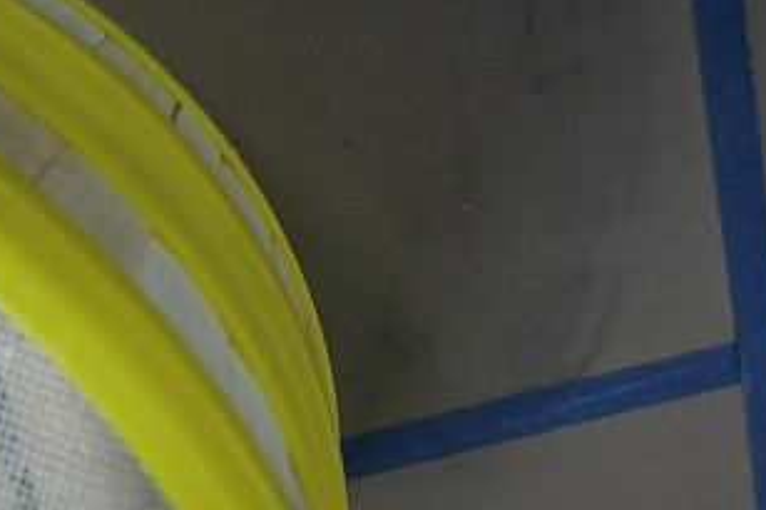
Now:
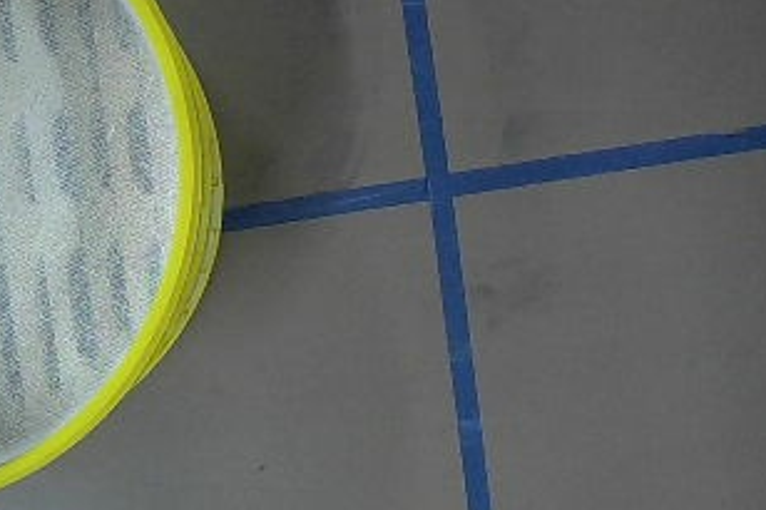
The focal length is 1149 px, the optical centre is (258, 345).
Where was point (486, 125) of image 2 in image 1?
out of view
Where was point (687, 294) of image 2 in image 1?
out of view
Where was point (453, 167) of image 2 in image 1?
out of view
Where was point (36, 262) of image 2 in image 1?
out of view
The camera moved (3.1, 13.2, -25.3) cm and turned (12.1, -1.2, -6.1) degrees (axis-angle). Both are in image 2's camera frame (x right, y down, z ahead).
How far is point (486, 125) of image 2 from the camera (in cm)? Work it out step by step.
In image 1: out of view, so can't triangulate
Depth ≈ 48.4 cm
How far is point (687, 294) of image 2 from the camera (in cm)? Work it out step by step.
In image 1: out of view, so can't triangulate
Depth ≈ 49.0 cm
